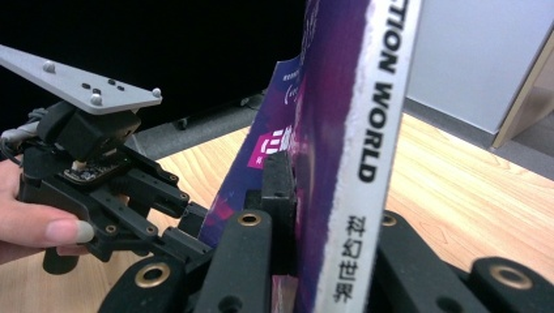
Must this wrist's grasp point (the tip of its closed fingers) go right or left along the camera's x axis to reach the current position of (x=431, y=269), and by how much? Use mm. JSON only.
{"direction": "right", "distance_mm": 21}

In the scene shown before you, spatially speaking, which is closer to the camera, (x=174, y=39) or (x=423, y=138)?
(x=423, y=138)

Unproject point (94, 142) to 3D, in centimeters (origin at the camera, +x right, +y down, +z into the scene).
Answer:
(-11.1, -0.8, 17.3)

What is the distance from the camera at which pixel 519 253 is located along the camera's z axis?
0.271m

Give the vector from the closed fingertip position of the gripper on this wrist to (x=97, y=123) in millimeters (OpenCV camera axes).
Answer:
(-119, -27, 61)

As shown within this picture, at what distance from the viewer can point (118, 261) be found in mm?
285

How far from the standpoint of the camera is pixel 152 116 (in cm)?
135.4

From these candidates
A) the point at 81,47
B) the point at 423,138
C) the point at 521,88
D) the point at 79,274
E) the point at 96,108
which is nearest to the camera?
the point at 96,108

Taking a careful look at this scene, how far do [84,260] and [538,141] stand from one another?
6.025 ft

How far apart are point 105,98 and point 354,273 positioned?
7.23 inches

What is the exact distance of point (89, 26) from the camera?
100.1 centimetres

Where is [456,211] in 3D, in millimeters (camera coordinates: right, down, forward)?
(201, 62, 314)

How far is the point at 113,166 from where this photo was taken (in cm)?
20.3

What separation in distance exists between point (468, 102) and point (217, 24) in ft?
4.072

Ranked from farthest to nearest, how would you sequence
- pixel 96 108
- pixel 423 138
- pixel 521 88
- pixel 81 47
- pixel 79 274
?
pixel 521 88
pixel 81 47
pixel 423 138
pixel 79 274
pixel 96 108

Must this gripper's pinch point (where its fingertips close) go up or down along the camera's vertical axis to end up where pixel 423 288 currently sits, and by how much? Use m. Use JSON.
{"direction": "down", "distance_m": 0.017}

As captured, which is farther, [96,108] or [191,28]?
[191,28]

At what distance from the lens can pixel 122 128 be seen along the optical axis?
186mm

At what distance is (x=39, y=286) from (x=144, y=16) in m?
1.094

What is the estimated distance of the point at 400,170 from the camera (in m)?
0.373

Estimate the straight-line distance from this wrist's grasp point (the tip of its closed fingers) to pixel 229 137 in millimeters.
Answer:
353

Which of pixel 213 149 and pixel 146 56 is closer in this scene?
pixel 213 149

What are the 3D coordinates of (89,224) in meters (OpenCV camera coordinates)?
(-0.111, 0.041, 0.167)

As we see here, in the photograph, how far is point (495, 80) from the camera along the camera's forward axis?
122.7cm

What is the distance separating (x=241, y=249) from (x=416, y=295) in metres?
0.034

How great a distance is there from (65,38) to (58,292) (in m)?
1.042

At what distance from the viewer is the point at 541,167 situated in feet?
4.019
